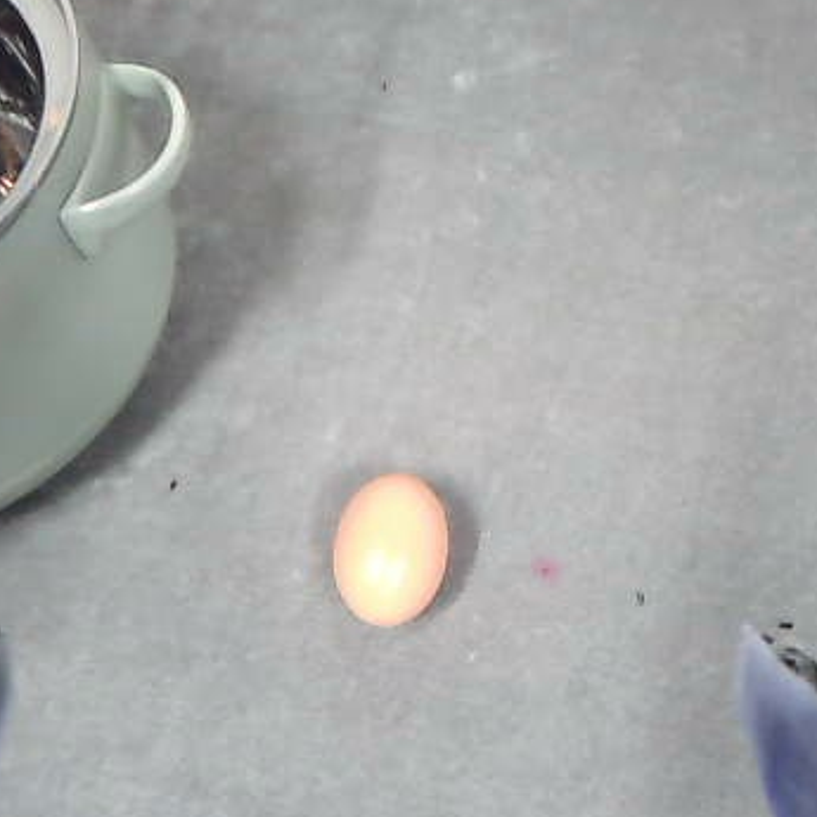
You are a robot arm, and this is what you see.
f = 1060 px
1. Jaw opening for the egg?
Roughly 44 millimeters.
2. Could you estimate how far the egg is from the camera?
Roughly 385 millimeters.
